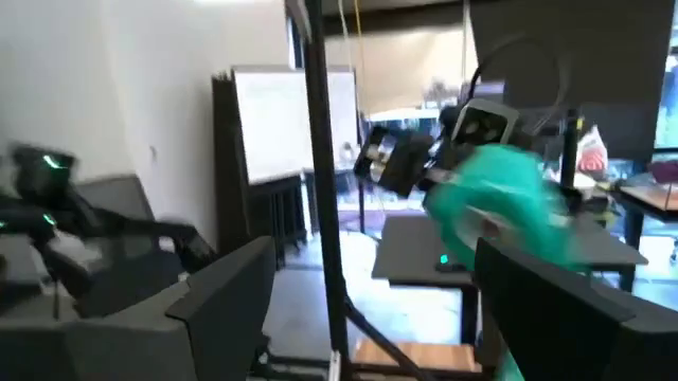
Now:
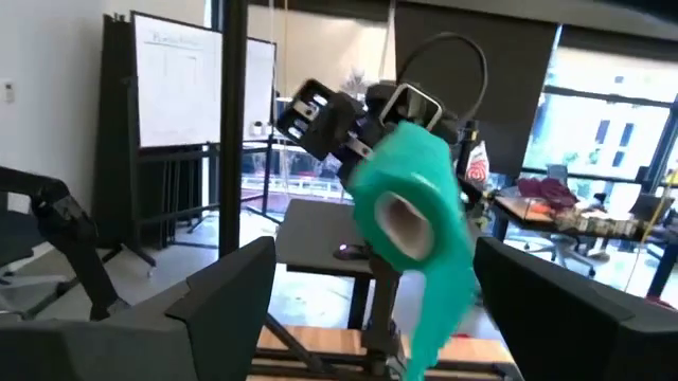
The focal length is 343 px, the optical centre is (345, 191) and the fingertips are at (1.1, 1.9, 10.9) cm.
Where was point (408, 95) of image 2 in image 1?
[475, 112]
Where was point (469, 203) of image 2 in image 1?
[572, 204]
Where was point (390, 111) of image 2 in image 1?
[458, 134]
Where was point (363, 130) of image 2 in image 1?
[440, 154]
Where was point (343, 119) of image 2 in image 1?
[420, 155]
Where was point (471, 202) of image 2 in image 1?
[575, 203]
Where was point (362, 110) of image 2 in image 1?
[434, 138]
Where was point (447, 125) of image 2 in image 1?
[525, 130]
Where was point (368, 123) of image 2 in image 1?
[443, 144]
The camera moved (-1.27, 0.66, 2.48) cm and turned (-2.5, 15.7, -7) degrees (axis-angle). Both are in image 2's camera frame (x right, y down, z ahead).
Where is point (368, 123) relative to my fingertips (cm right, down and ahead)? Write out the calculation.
Same point in image 1: (443, 144)
Lens distortion: small
Without the rotation = (443, 144) rotated by (2.5, -15.7, 7) degrees = (353, 137)
Shift in x = 353 − 368 = -15 px
Pixels from centre = 353 − 345 = 8 px
Depth = (focal length × move right − pixels from centre × move ahead) / shift = (343 × (-1.27) − 8 × 2.48) / (-15) = (-435.61 − 19.84) / (-15) = -455.45 / (-15) = 30.4 cm
Right of the camera = (x − centre x) × depth / focal length = (368 − 345) × 30.4 / 343 = 2.0 cm
Down from the camera = (y − centre y) × depth / focal length = (123 − 191) × 30.4 / 343 = -6.0 cm
Offset = (right, down, depth) − fingertips = (2.0, -6.0, 30.4) − (1.1, 1.9, 10.9) = (0.9, -7.9, 19.5) cm
If I closed now, would that point be between the fingertips? no
